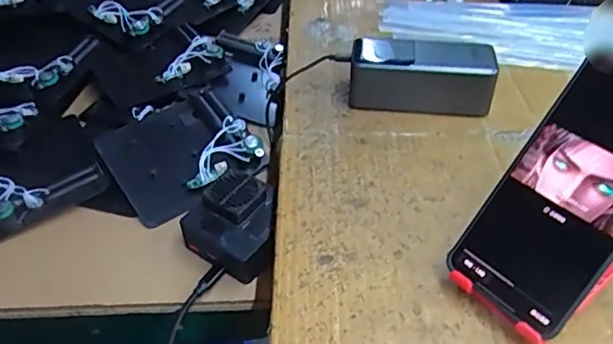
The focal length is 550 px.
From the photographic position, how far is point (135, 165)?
51.2cm

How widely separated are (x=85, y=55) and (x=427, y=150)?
40.6 centimetres

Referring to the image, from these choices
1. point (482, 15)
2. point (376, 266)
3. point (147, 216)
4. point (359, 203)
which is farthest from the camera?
point (482, 15)

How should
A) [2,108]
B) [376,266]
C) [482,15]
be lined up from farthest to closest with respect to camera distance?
[482,15], [2,108], [376,266]

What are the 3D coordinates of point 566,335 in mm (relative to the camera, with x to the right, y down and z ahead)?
(158, 100, 335)

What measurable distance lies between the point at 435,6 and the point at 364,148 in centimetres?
28.2

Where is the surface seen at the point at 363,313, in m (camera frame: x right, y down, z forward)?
(0.036, 0.090, 0.351)

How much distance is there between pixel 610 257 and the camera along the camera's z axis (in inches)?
12.10

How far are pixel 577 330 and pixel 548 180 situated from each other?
0.312 feet

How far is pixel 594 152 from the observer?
0.321 meters

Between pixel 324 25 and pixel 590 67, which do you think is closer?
pixel 590 67

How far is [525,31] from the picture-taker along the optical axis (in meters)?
0.605

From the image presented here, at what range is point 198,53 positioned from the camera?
0.613 m

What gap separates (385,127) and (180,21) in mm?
332

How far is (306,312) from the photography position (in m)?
0.353

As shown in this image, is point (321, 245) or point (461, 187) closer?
point (321, 245)

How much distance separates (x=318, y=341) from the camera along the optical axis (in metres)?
0.337

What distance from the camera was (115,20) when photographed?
2.127 feet

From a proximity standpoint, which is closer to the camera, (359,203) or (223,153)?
(359,203)

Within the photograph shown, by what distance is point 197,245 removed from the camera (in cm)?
45.1

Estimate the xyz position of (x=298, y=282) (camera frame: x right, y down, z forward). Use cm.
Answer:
(-0.5, 7.4, 36.9)

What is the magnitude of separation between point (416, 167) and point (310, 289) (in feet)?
0.498

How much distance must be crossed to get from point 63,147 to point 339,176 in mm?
305
